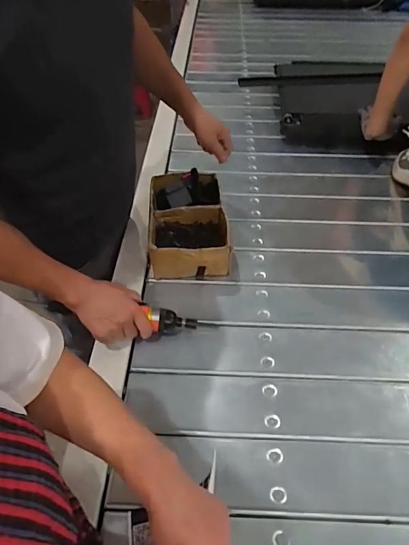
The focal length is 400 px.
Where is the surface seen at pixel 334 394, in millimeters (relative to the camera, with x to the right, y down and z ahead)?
(208, 196, 634)

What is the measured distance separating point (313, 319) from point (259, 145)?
0.66 metres

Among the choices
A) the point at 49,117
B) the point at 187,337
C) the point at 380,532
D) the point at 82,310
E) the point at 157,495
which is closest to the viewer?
the point at 157,495

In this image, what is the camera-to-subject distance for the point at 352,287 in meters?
0.80

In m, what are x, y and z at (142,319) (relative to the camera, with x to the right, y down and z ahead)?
(-0.103, 0.078, 0.653)

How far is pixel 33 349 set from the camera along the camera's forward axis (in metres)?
0.34

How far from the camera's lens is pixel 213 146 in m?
0.88

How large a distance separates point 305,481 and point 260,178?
30.26 inches

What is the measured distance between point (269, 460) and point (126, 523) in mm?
207

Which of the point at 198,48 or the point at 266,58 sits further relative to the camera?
the point at 198,48

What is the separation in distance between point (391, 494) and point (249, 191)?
727 millimetres

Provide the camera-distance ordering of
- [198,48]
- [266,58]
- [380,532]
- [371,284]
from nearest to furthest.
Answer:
[380,532] < [371,284] < [266,58] < [198,48]

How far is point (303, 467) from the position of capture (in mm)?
554

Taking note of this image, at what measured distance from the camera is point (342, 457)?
56.6cm

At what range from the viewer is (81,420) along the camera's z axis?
36.8 cm

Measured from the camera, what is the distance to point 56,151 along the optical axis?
24.79 inches

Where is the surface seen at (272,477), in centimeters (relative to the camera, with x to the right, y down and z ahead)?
(9.3, 28.3, 54.3)

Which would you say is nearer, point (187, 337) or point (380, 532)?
point (380, 532)

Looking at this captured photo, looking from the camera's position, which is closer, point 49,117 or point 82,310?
point 49,117

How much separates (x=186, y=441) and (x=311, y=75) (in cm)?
134.6

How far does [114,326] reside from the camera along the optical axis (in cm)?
63.6

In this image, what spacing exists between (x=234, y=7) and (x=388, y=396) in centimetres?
217.5

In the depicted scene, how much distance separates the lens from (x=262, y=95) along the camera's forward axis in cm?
142.6
